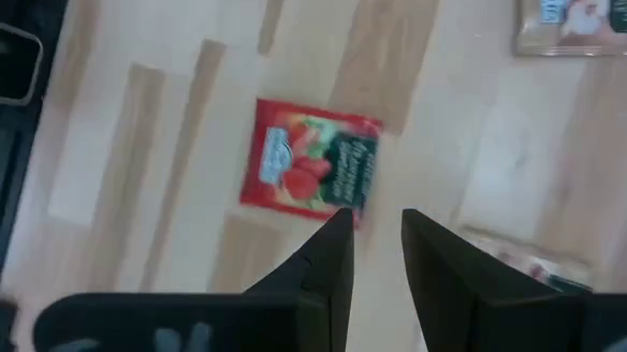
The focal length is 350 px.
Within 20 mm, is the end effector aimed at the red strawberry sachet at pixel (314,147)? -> No
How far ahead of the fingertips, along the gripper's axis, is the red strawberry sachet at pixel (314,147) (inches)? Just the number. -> 4.0
